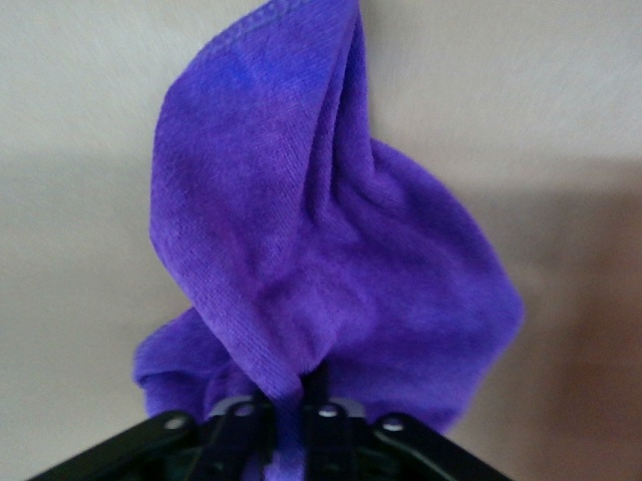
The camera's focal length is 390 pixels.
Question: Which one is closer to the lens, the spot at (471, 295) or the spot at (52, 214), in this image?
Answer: the spot at (471, 295)

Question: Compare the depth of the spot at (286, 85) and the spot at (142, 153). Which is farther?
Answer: the spot at (142, 153)

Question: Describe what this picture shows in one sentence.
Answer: A black gripper is pinching a crumpled purple cloth over a plain, pale beige surface with a brownish area on the right.

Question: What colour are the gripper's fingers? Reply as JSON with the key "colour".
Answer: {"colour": "black"}

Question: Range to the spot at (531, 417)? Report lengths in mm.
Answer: 180 millimeters

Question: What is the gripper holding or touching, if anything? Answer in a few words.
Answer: A purple cloth

